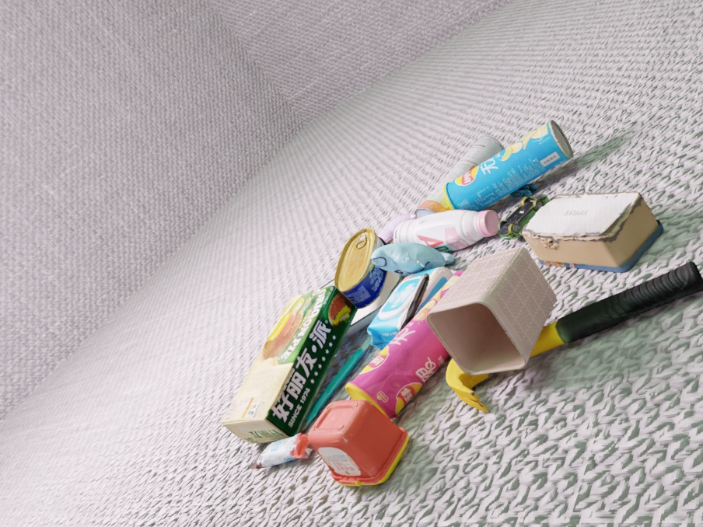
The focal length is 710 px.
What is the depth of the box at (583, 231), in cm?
88.1
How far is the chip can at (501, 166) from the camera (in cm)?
116.4
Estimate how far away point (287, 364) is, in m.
1.03
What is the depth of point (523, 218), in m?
1.04
